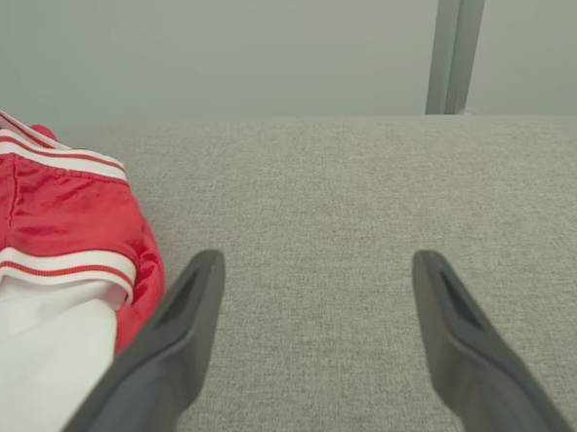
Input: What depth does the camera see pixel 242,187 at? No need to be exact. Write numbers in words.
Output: Thirty-four centimetres
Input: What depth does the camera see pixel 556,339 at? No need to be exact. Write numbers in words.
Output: Twenty-one centimetres
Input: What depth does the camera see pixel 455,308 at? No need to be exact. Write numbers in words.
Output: Nine centimetres
